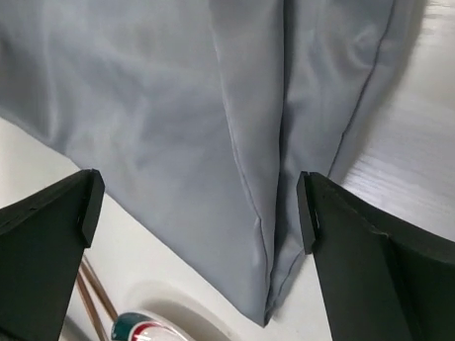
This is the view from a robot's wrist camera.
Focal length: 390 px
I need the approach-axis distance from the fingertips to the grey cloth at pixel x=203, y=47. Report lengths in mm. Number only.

109

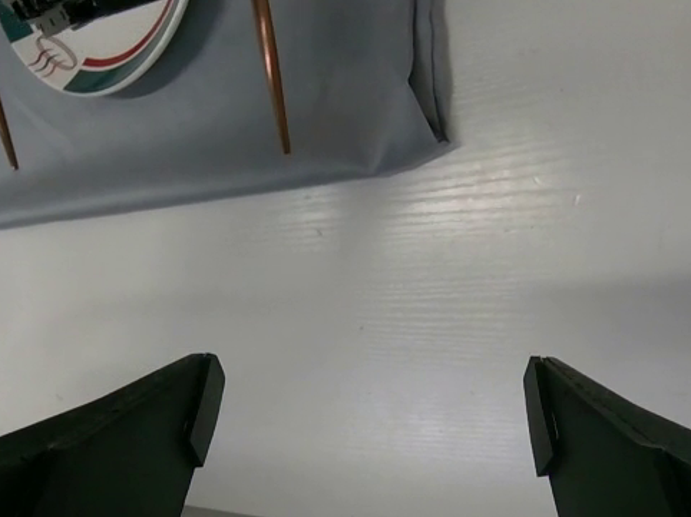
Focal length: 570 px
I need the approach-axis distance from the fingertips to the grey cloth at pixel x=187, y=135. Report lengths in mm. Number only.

234

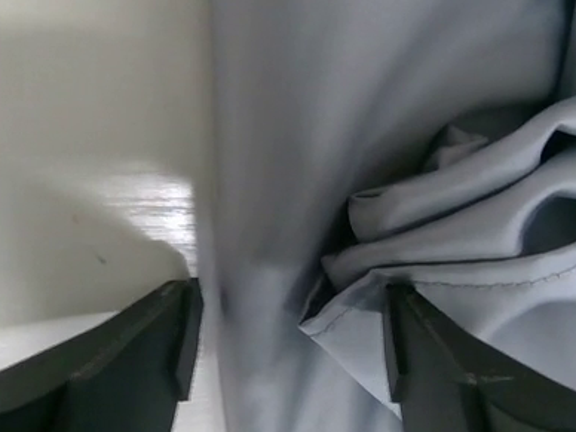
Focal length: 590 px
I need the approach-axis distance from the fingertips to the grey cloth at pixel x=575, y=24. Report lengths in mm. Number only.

63

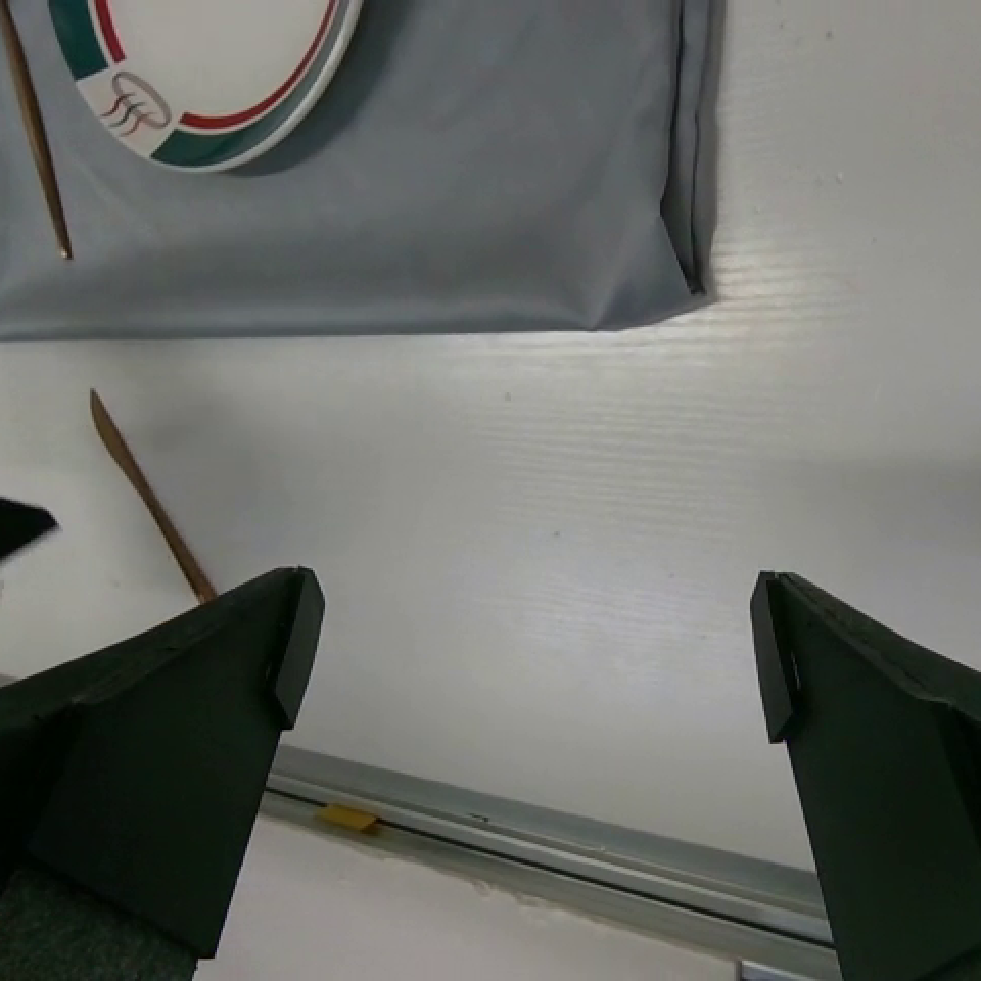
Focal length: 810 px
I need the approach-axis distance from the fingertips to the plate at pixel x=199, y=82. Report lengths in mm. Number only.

305

